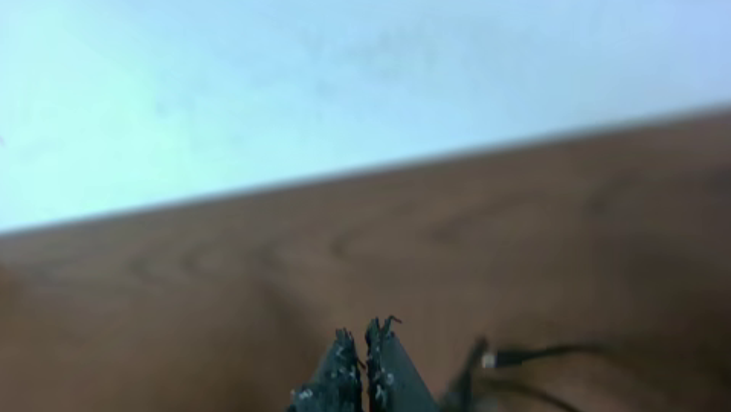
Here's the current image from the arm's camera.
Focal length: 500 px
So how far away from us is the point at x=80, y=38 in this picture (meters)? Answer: 0.499 m
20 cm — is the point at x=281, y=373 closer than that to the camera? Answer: no
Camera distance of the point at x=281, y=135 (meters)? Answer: 0.555 m
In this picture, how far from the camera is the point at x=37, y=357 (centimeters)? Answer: 56.9 cm
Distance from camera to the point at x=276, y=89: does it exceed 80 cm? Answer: no
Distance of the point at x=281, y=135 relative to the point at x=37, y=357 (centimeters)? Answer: 39.2 cm
